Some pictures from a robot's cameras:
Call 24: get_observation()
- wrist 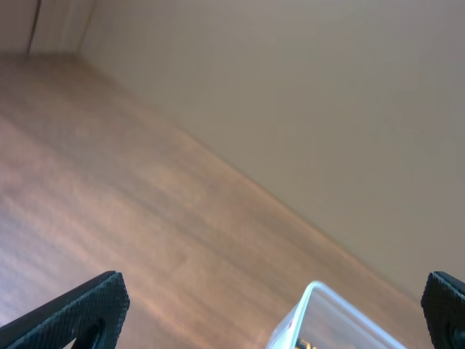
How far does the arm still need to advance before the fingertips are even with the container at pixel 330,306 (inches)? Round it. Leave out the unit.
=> 8
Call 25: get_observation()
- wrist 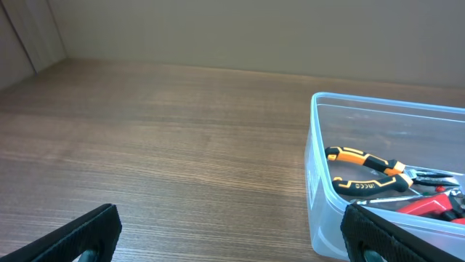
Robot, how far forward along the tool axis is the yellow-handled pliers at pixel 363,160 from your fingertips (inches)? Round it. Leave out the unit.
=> 8
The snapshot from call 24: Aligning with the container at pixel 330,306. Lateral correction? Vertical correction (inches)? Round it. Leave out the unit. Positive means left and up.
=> (-2, -9)
